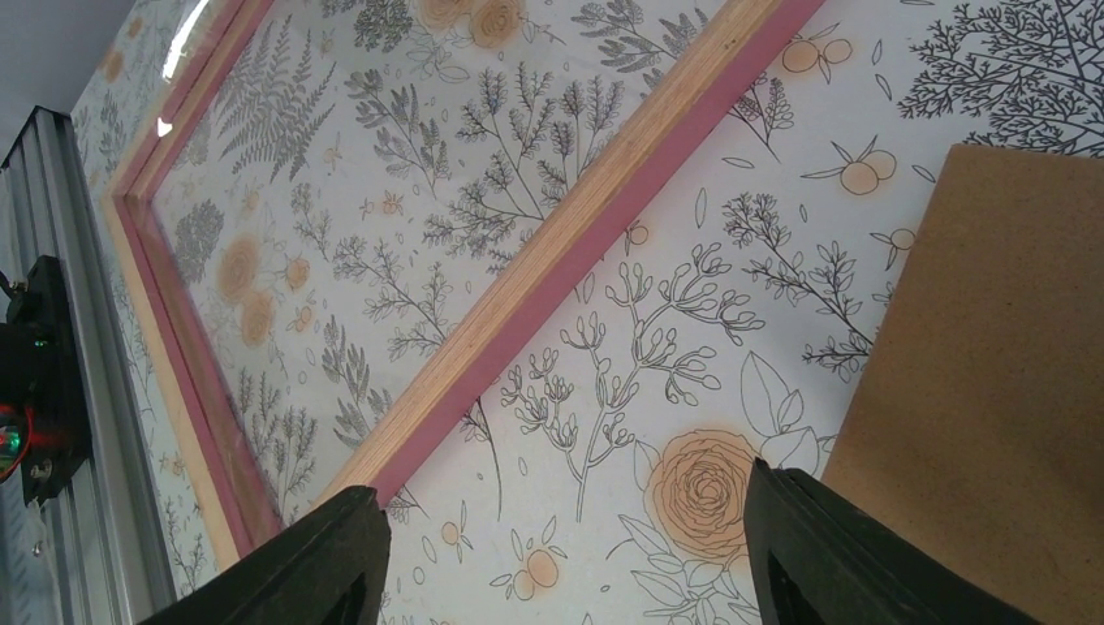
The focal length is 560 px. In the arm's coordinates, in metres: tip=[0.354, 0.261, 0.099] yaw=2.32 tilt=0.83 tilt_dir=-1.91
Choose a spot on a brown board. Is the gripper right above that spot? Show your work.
Brown board: at (967, 461)
Spot straight below the gripper: (702, 497)
Gap right in the image ≈ 0.068 m
Gap up in the image ≈ 0.010 m
Image right, in the arm's axes = (cos(yaw), sin(yaw)) = (cos(2.32), sin(2.32)) = (-0.681, 0.732)
Image up, in the arm's axes = (-sin(yaw), cos(yaw)) = (-0.732, -0.681)
Move = gap right × image right + gap up × image up = 0.068 × (-0.681, 0.732) + 0.010 × (-0.732, -0.681) = (-0.054, 0.043) m
Target = tip + move = (0.354, 0.261) + (-0.054, 0.043) = (0.300, 0.304) m
Length of the move = √((-0.054)² + 0.043²) = 0.069 m
Lined up (within 0.02 m)? 0.069 ≥ 0.02, so no
